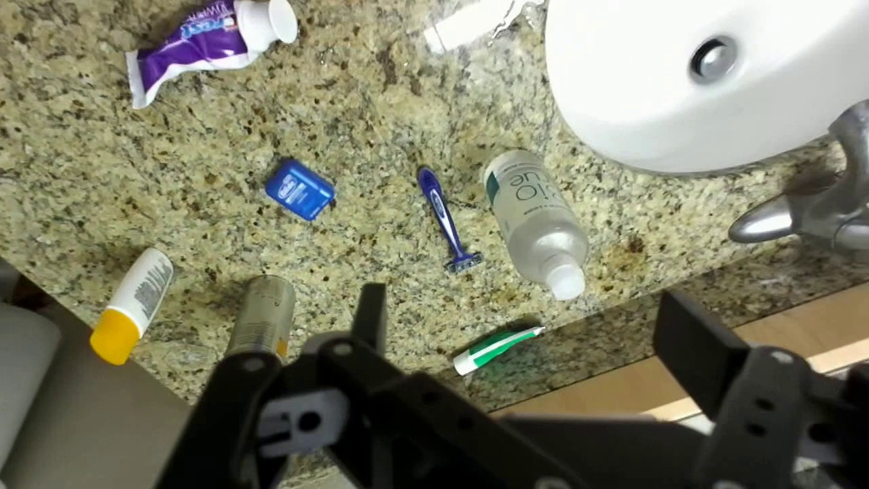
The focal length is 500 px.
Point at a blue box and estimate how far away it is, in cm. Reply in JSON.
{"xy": [297, 187], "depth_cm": 43.2}
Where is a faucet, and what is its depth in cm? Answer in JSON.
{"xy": [822, 212], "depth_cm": 48.7}
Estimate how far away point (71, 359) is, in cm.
97.7
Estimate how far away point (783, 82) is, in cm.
46.3
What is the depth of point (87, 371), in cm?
96.0
